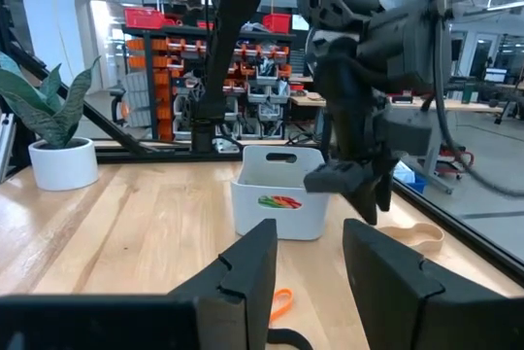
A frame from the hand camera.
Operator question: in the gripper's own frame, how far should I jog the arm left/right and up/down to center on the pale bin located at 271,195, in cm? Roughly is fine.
2 cm left, 11 cm down
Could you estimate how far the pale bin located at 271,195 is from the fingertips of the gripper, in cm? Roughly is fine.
29 cm
